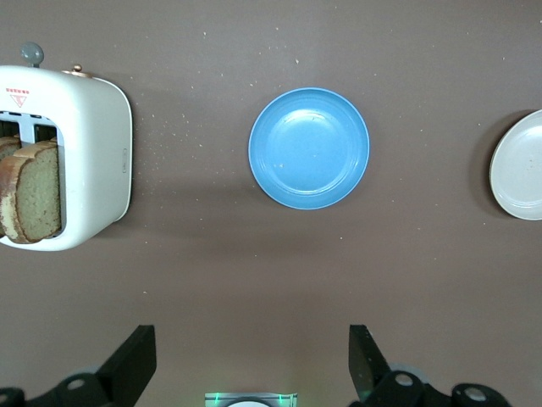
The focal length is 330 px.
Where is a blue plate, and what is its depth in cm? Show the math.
Location: (309, 136)
Edges: (308, 88), (308, 209)
Apparent size = 209 - 88 = 121 px
Actual size ~ 19.6 cm
Distance from the camera = focal length * actual size / apparent size = 330 * 19.6 / 121 = 53.5 cm
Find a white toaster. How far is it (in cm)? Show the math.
Location: (74, 106)
Edges: (66, 71), (66, 248)
Apparent size = 248 - 71 = 177 px
Actual size ~ 22.0 cm
Distance from the camera = focal length * actual size / apparent size = 330 * 22.0 / 177 = 41.0 cm
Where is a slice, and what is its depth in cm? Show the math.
Location: (29, 173)
Edges: (26, 146), (31, 242)
Apparent size = sqrt((31 - 26)**2 + (242 - 146)**2) = 96 px
Actual size ~ 10.6 cm
Distance from the camera = focal length * actual size / apparent size = 330 * 10.6 / 96 = 36.4 cm
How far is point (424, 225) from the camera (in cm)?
61.1
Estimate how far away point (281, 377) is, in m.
0.684
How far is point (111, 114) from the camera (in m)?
0.449
